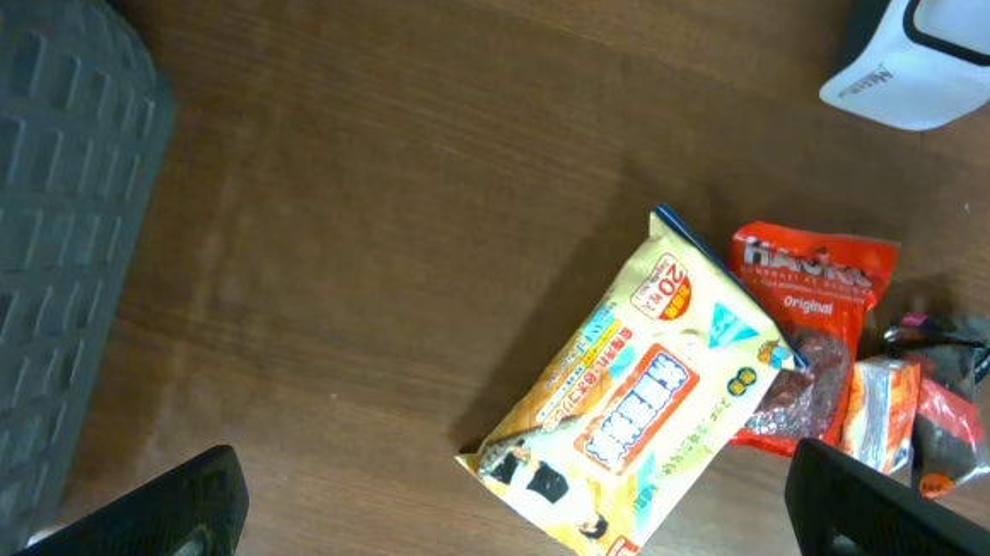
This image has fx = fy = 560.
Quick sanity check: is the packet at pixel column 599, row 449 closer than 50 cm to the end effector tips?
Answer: Yes
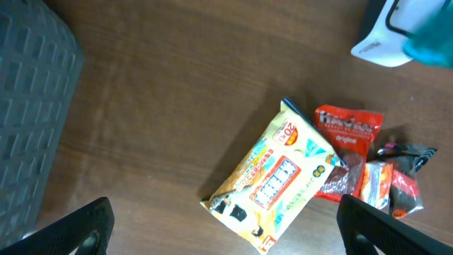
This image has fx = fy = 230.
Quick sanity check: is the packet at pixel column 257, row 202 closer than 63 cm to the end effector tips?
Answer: Yes
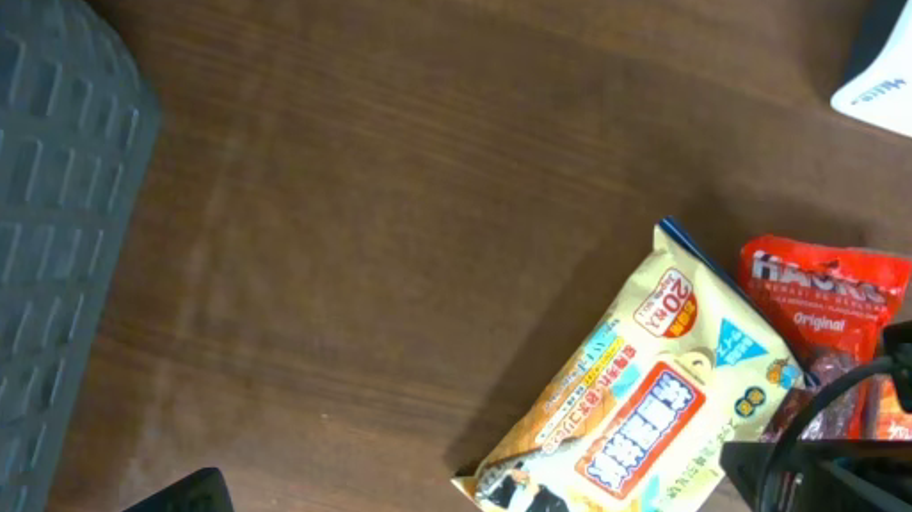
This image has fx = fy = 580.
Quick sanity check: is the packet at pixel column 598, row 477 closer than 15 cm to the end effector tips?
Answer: No
